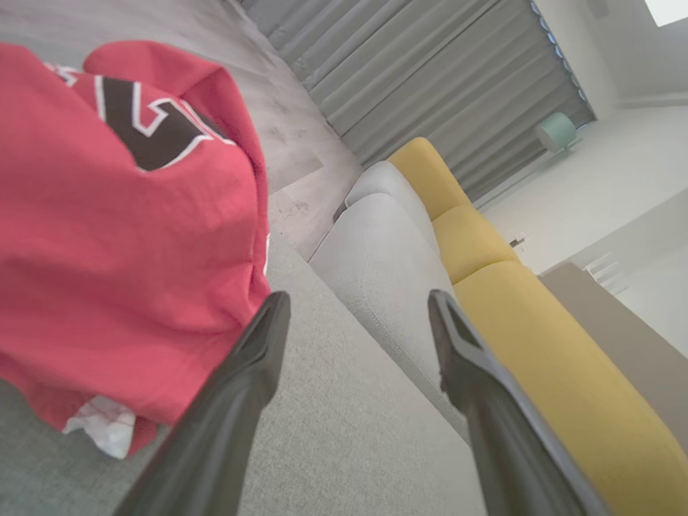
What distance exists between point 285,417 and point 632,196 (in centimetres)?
232.9

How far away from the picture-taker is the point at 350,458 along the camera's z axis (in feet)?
0.868

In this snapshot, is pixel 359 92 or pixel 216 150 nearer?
pixel 216 150

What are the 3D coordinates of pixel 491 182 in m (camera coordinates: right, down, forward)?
(1.504, -0.768, 3.527)

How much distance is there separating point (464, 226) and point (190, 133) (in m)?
2.216

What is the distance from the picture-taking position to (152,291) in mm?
158

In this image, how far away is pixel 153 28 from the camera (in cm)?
139.3

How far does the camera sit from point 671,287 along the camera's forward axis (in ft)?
5.004

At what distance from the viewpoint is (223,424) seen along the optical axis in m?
0.066

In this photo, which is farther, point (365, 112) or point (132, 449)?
point (365, 112)

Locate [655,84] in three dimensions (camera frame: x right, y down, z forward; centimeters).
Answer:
(240.8, -134.7, 257.1)

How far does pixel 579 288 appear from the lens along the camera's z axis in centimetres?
157.7

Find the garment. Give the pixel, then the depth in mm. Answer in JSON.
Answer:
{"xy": [63, 230], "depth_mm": 132}

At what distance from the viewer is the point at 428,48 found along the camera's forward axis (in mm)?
3186

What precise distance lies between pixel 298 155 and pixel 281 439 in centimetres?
191.1

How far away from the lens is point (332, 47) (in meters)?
3.296

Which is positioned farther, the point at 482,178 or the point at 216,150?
the point at 482,178

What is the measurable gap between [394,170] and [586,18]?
2.280 meters
